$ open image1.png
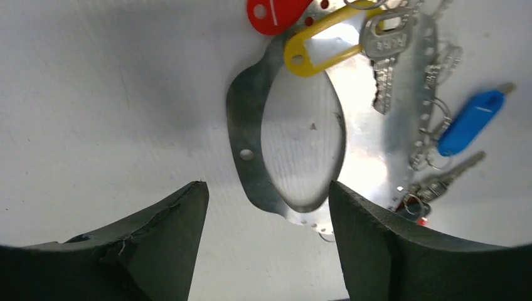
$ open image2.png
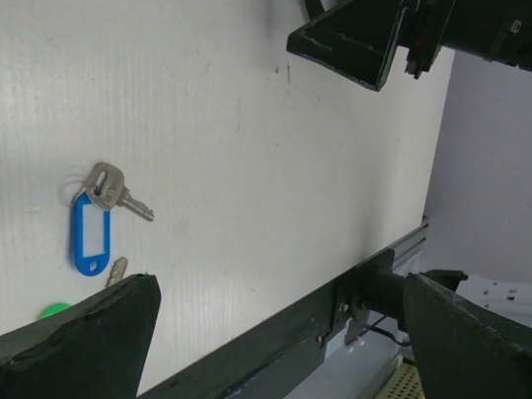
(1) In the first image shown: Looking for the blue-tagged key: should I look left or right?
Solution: right
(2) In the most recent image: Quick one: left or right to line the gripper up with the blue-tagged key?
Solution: left
